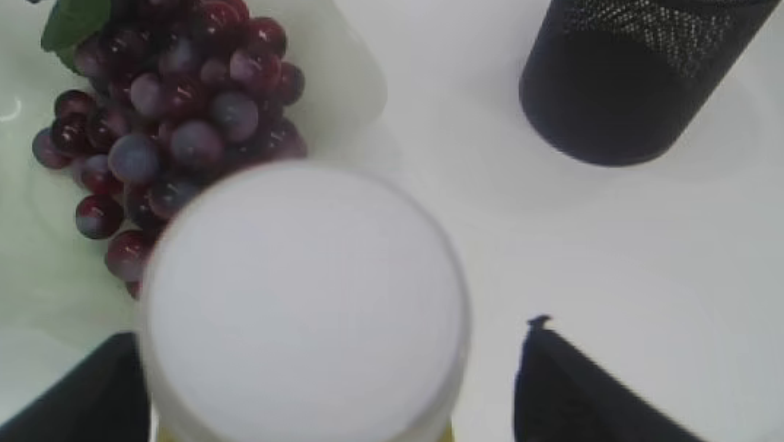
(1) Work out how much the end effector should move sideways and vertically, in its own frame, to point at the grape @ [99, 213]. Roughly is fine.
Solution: 9 cm to the left, then 4 cm down.
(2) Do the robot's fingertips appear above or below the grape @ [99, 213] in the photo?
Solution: Below.
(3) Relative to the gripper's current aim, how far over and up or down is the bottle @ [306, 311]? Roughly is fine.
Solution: 0 cm to the left, then 3 cm up.
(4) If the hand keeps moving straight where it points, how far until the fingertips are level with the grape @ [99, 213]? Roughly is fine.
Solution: 16 cm.
